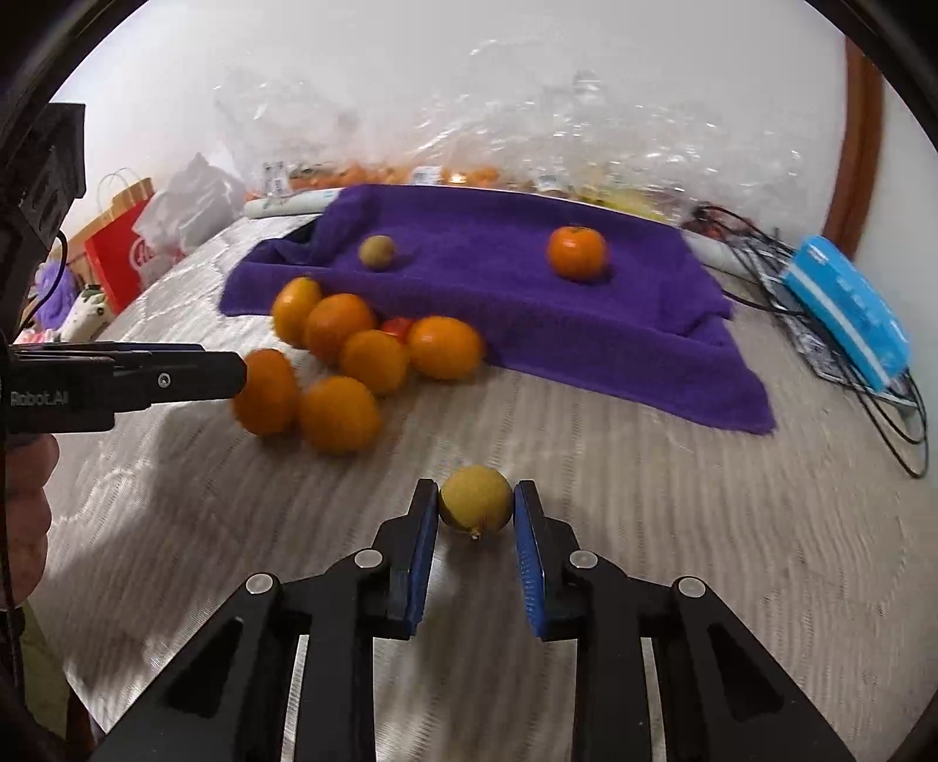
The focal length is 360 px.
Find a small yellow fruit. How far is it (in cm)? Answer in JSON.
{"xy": [476, 506], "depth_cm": 10.4}
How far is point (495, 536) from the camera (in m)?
0.129
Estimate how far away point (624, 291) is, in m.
0.244
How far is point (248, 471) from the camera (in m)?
0.143
